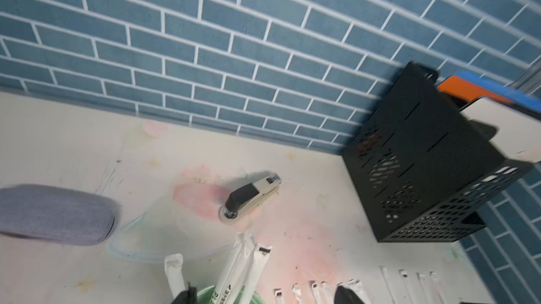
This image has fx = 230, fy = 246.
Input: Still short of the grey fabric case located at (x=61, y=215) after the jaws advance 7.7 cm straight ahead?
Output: Yep
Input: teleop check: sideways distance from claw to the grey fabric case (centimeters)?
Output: Probably 28.4 cm left.
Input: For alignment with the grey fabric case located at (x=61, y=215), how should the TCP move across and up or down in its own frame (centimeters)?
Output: It's 28.4 cm left and 11.4 cm down in the gripper's frame.
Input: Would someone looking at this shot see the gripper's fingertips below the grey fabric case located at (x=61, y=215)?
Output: Yep.
